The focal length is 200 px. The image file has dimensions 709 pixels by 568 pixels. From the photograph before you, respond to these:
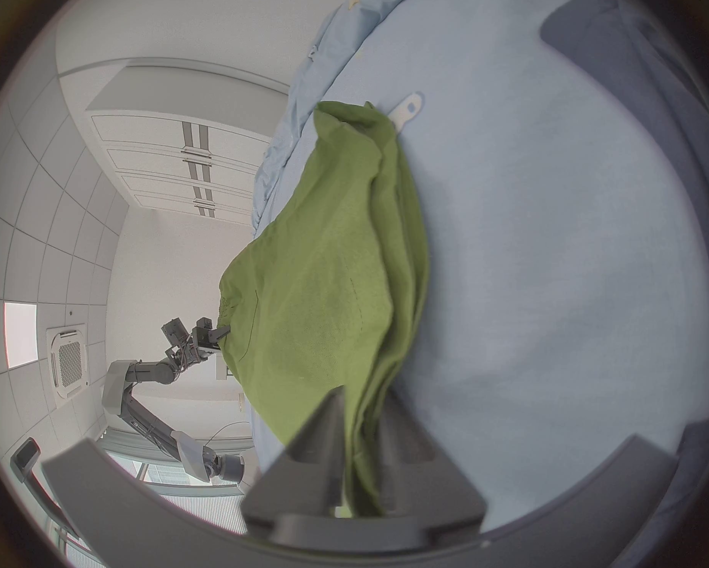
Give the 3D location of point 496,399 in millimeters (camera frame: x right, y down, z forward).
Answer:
(44, 36, 47)

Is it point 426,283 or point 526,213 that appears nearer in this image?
point 526,213

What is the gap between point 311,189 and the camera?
6.57 inches

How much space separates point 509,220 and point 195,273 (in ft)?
10.21

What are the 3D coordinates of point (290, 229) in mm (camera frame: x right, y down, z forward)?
(-70, -59, 205)

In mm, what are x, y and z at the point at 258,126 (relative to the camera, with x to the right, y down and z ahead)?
(-602, -984, 967)

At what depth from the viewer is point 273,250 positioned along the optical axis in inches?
9.65

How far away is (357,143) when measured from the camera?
0.11 meters

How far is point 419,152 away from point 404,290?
0.246ft

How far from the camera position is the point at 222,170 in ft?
4.17

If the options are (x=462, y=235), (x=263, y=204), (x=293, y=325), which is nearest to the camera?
(x=462, y=235)

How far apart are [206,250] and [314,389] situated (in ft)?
9.73

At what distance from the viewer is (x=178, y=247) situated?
206.3cm

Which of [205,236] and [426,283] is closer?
[426,283]

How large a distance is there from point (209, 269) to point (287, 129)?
102.68 inches

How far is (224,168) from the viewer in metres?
1.24

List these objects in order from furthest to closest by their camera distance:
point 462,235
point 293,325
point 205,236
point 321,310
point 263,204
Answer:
point 205,236 > point 263,204 > point 293,325 > point 321,310 > point 462,235

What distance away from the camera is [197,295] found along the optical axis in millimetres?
2289

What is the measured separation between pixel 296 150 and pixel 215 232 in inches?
100.49

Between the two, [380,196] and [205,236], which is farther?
[205,236]

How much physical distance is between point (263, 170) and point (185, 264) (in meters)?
2.36

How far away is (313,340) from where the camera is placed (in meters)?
0.12

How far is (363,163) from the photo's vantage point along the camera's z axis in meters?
0.11
